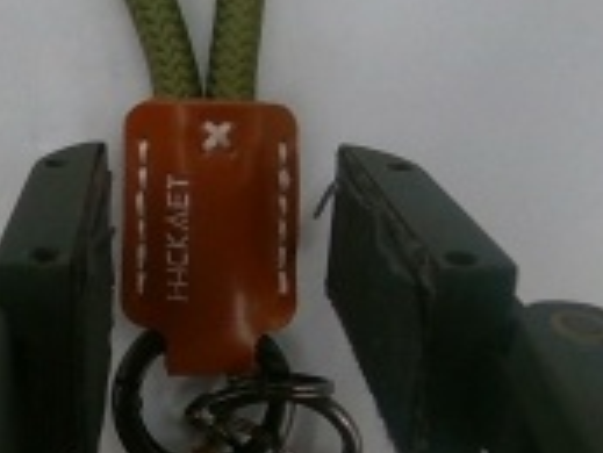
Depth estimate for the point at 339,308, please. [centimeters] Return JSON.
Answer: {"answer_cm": 10.4}
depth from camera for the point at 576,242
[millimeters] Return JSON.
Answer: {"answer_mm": 135}
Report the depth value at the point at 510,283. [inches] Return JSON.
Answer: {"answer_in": 3.0}
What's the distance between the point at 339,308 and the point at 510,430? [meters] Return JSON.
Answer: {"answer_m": 0.033}
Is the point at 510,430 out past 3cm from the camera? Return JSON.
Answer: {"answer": true}
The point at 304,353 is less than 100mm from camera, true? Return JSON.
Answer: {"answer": false}
